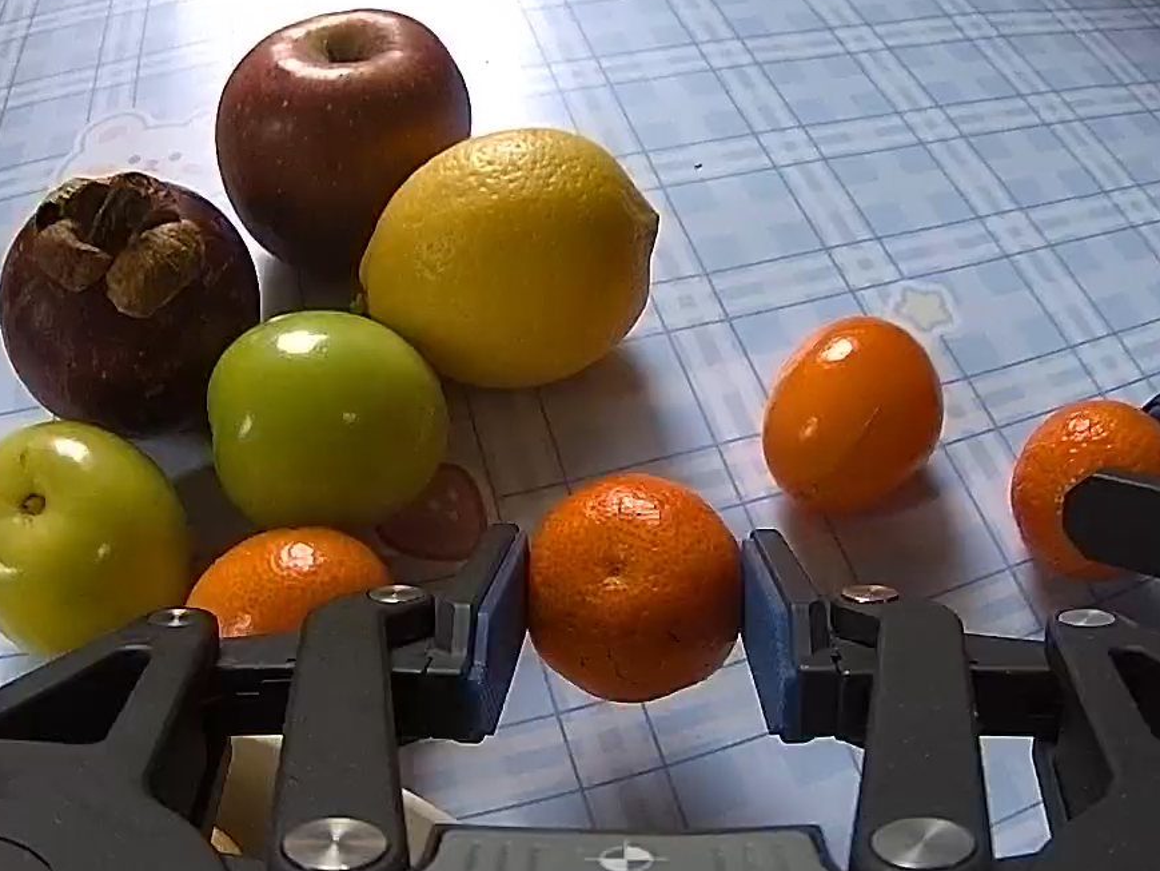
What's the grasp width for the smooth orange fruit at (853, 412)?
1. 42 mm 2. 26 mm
1.

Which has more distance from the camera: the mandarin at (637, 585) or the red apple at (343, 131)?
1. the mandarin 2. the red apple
2.

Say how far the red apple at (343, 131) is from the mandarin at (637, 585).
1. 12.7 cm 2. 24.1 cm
1.

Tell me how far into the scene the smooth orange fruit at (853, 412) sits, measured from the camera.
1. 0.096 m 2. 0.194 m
2.

